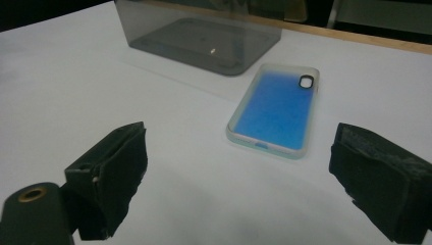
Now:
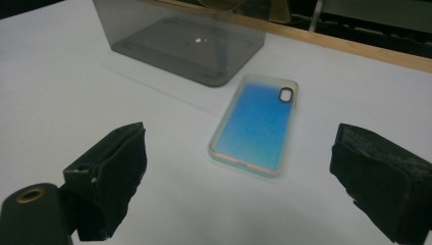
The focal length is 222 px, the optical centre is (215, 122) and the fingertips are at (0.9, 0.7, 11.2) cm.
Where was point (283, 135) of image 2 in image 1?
[305, 118]
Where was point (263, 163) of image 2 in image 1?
[285, 144]
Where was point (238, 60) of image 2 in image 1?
[255, 52]
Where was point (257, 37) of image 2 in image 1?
[273, 32]
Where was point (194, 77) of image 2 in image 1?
[210, 67]
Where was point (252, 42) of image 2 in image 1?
[268, 37]
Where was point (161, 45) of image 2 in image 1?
[178, 39]
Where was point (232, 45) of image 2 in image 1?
[249, 40]
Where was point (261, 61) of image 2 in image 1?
[278, 53]
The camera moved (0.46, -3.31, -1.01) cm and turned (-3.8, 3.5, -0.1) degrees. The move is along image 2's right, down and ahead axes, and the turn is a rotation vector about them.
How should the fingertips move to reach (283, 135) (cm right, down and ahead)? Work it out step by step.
Match in image 1: (305, 118)
Lens distortion: small
Corrected for the turn = (305, 118) rotated by (3.8, -3.5, 0.1) degrees = (290, 104)
Parallax in y = 104 − 135 = -31 px
Pixels from centre = 104 − 122 = -18 px
Depth = (focal length × move down − pixels from centre × move ahead) ÷ parallax = (222 × (-3.31) − (-18) × (-1.01)) ÷ (-31) = (-734.82 − 18.18) ÷ (-31) = -753 ÷ (-31) = 24.3 cm
Right of the camera = (x − centre x) × depth ÷ focal length = (283 − 215) × 24.3 ÷ 222 = 7.4 cm
Down from the camera = (y − centre y) × depth ÷ focal length = (135 − 122) × 24.3 ÷ 222 = 1.4 cm
From the fingertips = (right, down, depth) − fingertips = (7.4, 1.4, 24.3) − (0.9, 0.7, 11.2) = (6.5, 0.7, 13.1) cm
Is that point where the fingertips would close? no
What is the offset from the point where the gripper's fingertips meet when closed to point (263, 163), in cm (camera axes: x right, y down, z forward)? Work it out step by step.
Match in image 1: (285, 144)
Lens distortion: small
Corrected for the turn = (285, 144) rotated by (3.8, -3.5, 0.1) degrees = (270, 129)
Parallax in y = 129 − 163 = -34 px
Pixels from centre = 129 − 122 = 7 px
Depth = (focal length × move down − pixels from centre × move ahead) ÷ parallax = (222 × (-3.31) − 7 × (-1.01)) ÷ (-34) = (-734.82 − (-7.07)) ÷ (-34) = -727.75 ÷ (-34) = 21.4 cm
Right of the camera = (x − centre x) × depth ÷ focal length = (263 − 215) × 21.4 ÷ 222 = 4.6 cm
Down from the camera = (y − centre y) × depth ÷ focal length = (163 − 122) × 21.4 ÷ 222 = 4.0 cm
From the fingertips = (right, down, depth) − fingertips = (4.6, 4.0, 21.4) − (0.9, 0.7, 11.2) = (3.7, 3.3, 10.2) cm
Is that point where the fingertips would close? no
